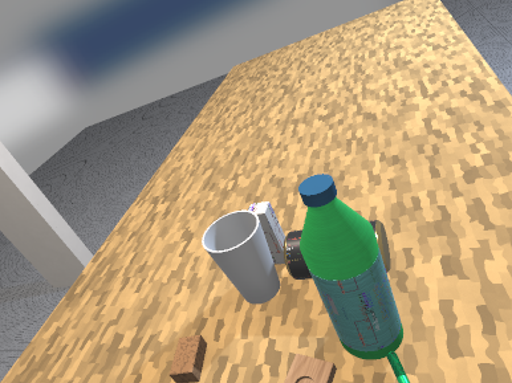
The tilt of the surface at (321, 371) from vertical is 89°.
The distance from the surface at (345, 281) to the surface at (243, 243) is 14.9 cm.
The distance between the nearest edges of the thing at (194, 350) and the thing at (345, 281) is 17.2 cm.
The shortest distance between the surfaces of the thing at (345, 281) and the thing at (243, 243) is 9.1 cm.
